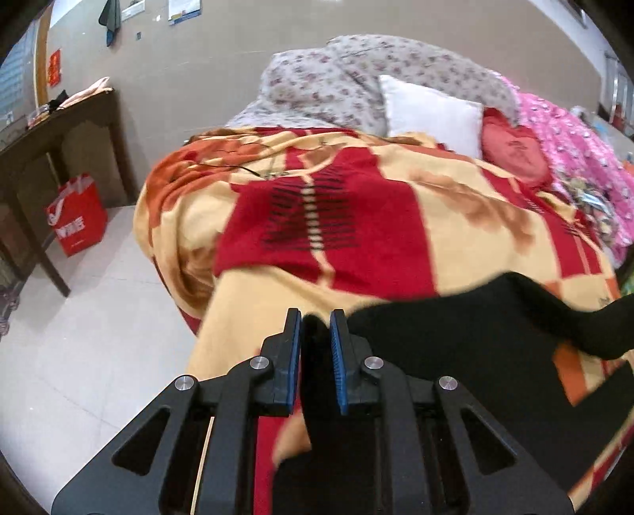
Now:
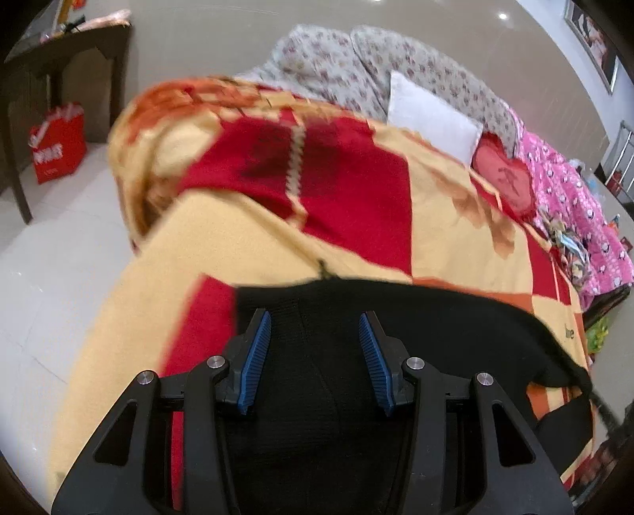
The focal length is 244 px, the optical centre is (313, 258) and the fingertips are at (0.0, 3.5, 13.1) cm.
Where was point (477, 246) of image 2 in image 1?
[498, 254]
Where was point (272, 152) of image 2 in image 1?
[289, 214]
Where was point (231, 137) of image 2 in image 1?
[247, 208]
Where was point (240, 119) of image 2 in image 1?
[250, 181]
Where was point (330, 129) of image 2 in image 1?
[335, 178]
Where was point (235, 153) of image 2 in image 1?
[256, 223]
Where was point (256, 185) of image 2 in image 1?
[282, 253]
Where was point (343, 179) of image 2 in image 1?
[358, 225]
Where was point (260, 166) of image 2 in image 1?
[281, 232]
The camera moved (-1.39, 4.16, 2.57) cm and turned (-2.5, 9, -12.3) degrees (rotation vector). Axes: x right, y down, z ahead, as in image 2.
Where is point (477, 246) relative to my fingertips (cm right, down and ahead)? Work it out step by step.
Same point in image 1: (498, 254)
Lens distortion: too large to triangulate
Estimated depth: about 25.5 cm
Right of the camera: about 20.4 cm
Down from the camera: about -1.5 cm
From the fingertips = (right, down, depth) - fingertips = (20.4, -1.5, 25.5) - (0.0, 3.5, 13.1) = (20.4, -5.0, 12.4) cm
Between the fingers? no
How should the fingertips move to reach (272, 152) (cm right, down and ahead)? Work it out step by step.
Same point in image 1: (289, 214)
Lens distortion: too large to triangulate
Estimated depth: about 23.3 cm
Right of the camera: about -4.2 cm
Down from the camera: about -11.0 cm
From the fingertips = (right, down, depth) - fingertips = (-4.2, -11.0, 23.3) - (0.0, 3.5, 13.1) = (-4.2, -14.5, 10.2) cm
Between the fingers? no
